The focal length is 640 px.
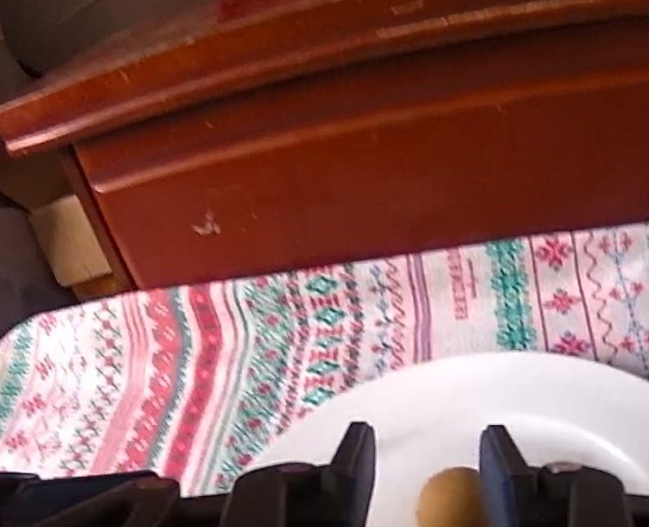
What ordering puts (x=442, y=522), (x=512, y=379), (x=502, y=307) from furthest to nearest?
(x=502, y=307) > (x=512, y=379) > (x=442, y=522)

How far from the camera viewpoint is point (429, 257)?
32.1 cm

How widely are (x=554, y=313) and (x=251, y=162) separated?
0.542ft

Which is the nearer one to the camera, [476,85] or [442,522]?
[442,522]

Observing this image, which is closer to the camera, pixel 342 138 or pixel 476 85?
pixel 476 85

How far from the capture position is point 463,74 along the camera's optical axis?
27.3 cm

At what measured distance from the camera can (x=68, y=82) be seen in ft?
0.952

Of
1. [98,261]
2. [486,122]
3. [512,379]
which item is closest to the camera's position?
[512,379]

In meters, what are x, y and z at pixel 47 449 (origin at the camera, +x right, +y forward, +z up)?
(-0.162, 0.334, -0.103)

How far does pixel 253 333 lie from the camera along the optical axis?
0.351 meters

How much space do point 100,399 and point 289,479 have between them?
11.57 inches

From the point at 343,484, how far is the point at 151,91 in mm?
234

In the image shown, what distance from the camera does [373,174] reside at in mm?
308

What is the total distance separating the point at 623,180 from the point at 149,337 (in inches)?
10.81

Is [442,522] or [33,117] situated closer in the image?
[442,522]

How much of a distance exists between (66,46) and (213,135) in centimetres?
53.4

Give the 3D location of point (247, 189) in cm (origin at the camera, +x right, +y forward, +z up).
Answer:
(-3.9, 32.3, 3.7)

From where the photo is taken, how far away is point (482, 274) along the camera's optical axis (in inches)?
12.42

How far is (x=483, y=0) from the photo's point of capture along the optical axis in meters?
0.243

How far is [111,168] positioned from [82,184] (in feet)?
0.099

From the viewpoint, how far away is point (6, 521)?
16.5 centimetres

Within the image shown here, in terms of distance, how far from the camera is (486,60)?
0.878 feet

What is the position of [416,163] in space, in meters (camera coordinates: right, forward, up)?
(0.043, 0.301, 0.048)
